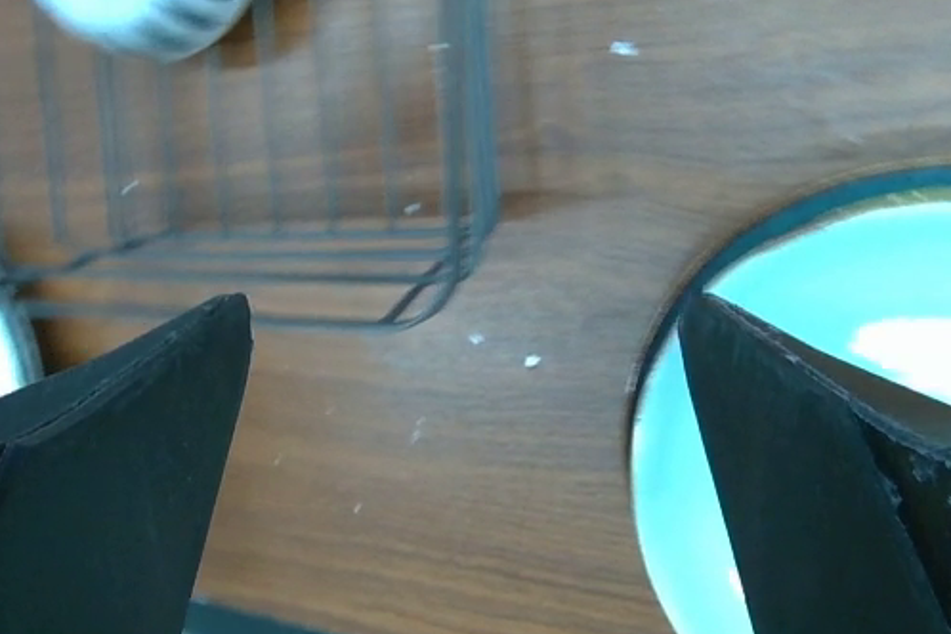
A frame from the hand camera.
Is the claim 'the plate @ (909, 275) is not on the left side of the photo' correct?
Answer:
yes
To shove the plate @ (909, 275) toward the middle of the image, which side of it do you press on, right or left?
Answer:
right
